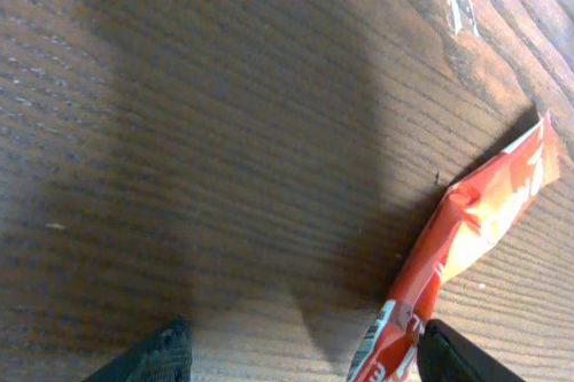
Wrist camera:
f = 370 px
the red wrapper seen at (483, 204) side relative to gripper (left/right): right
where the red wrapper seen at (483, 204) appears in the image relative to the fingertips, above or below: above
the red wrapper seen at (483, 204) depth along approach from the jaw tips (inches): 2.4
